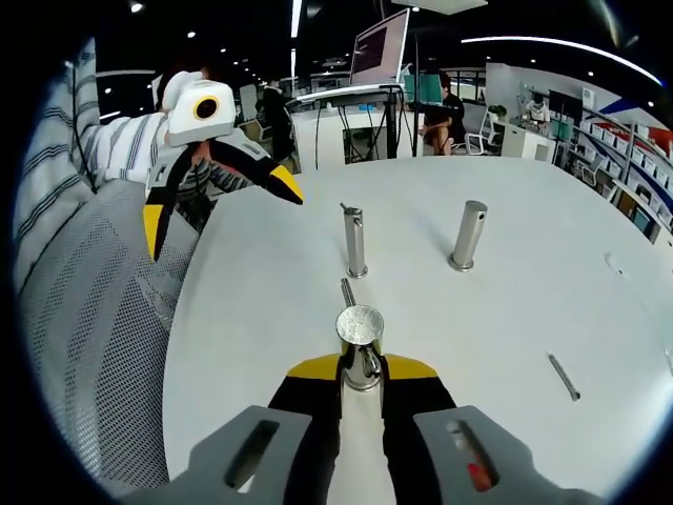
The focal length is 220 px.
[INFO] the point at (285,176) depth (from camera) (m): 0.215
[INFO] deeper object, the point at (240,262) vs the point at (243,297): point at (240,262)
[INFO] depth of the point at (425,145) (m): 1.998
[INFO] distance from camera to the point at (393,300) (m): 0.174
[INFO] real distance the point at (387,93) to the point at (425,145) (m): 1.876
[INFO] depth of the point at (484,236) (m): 0.230
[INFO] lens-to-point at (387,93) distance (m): 0.421
